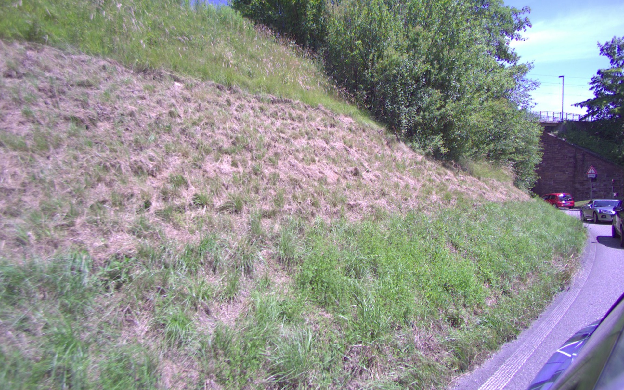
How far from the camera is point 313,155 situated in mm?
5520

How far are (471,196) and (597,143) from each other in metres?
38.0

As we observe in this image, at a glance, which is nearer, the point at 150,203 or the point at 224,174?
the point at 150,203

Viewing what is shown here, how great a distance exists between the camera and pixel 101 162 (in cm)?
333

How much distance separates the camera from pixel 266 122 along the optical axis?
594cm

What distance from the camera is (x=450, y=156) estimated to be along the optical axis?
33.7 feet

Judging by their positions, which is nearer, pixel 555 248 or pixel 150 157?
pixel 150 157

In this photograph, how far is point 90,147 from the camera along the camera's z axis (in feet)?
11.3

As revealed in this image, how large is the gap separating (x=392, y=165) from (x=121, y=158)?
5.30m

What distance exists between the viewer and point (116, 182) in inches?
125

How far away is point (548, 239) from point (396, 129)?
173 inches

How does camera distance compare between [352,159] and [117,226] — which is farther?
[352,159]

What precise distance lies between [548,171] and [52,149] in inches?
1760

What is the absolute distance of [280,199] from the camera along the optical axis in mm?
3926

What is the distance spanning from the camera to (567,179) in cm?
3511

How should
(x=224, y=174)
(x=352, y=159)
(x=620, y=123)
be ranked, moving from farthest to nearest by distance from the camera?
(x=620, y=123) → (x=352, y=159) → (x=224, y=174)

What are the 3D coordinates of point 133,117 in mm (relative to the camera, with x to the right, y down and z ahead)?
(-2287, -932, 4226)

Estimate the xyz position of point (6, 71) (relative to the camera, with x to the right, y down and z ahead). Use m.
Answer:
(-3.72, -1.42, 3.98)

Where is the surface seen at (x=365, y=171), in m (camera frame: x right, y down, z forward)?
(1.09, -0.37, 6.11)

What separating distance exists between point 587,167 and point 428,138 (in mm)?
35500

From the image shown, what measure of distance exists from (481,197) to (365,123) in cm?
328

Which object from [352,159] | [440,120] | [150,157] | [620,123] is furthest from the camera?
[620,123]

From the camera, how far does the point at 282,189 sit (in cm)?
419
